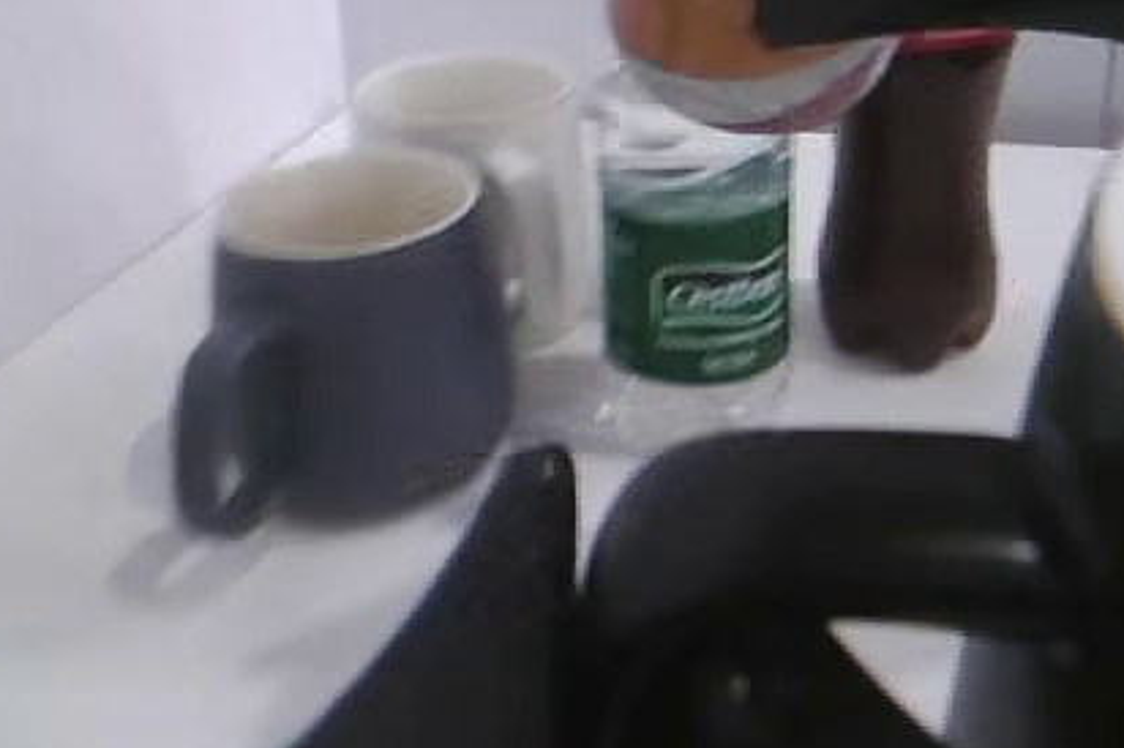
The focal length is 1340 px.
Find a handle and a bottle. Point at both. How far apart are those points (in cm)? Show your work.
Handle: at (227, 479), depth: about 35.7 cm
Bottle: at (694, 195), depth: about 38.1 cm
Gap in the image plane: about 14.7 cm
Depth gap = 38.1 - 35.7 = 2.4 cm
Total distance = sqrt(gap in the image plane^2 + depth gap^2) = sqrt(14.7^2 + 2.4^2) = 14.9 cm
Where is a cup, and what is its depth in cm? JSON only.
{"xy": [347, 386], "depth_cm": 37.2}
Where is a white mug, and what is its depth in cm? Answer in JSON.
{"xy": [506, 113], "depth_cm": 50.1}
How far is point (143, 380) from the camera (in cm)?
47.5
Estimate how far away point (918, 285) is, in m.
0.45
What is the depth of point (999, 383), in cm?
44.5
